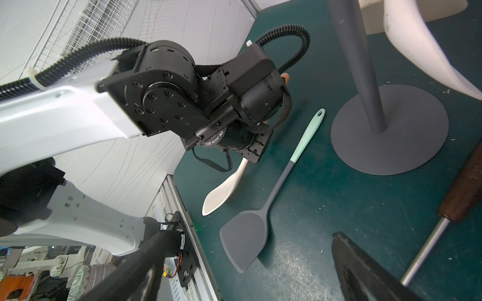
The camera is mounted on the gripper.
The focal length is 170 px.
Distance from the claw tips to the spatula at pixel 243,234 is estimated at 10 inches.
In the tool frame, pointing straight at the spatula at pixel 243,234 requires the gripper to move down.
